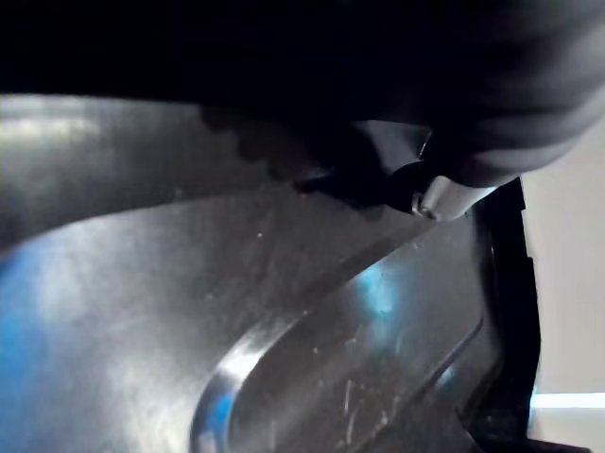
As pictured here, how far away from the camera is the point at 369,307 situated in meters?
0.141

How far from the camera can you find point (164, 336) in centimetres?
7.8

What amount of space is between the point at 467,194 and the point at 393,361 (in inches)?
4.17

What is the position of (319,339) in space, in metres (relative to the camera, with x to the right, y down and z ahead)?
(0.005, 0.038, 0.116)

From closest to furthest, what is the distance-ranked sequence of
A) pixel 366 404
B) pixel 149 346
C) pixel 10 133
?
pixel 10 133 → pixel 149 346 → pixel 366 404

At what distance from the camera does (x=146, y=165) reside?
7.0 cm

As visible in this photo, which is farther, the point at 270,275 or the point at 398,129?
the point at 398,129

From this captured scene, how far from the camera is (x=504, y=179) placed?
0.234 ft

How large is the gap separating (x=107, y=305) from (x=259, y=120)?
2.34 inches

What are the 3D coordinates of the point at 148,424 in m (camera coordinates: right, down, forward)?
(-0.043, 0.049, 0.080)

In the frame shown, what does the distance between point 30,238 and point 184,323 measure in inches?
1.53

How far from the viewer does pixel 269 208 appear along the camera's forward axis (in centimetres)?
9.3

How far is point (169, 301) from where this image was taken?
3.13 inches

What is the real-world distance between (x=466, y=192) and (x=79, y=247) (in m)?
0.104

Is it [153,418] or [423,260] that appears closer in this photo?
[153,418]

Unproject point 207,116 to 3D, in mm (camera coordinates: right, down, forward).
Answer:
(-24, -30, 70)

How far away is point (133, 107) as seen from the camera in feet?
0.206

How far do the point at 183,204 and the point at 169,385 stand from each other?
0.050 meters

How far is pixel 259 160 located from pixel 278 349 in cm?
6.3

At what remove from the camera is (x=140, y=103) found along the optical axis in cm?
6.2

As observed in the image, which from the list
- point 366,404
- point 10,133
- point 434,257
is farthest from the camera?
point 434,257

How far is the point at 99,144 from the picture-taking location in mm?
67

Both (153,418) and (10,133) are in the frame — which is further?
(153,418)
